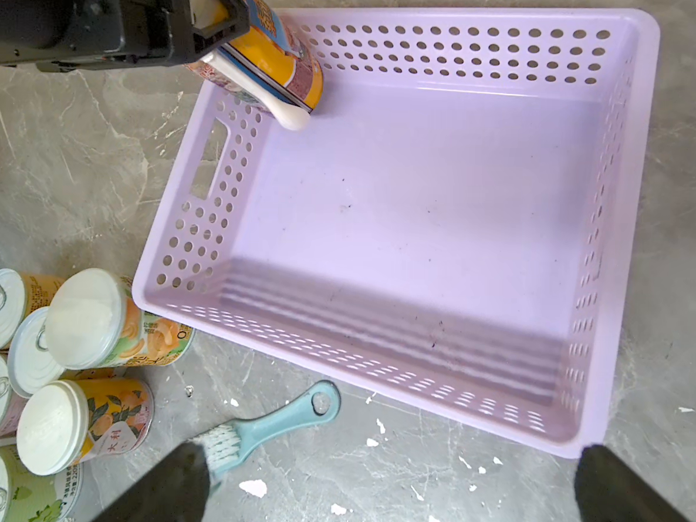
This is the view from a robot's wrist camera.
lateral delta fingertips to the can at pixel (2,502)
[mm] Reply in plain English.
Answer:
I'd say 320 mm to the left.
What's the approach-axis offset to the can at pixel (2,502) from the fingertips in mm? Reply in plain English.
Answer:
139 mm ahead.
Is the lilac basket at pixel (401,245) less than 100 mm away from the gripper tips or not? True or false?
Answer:
False.
Going by the picture from the wrist, should the gripper shift up or shift down to point at the can at pixel (2,502)? Reply in plain English.
Answer:
I'd say down.
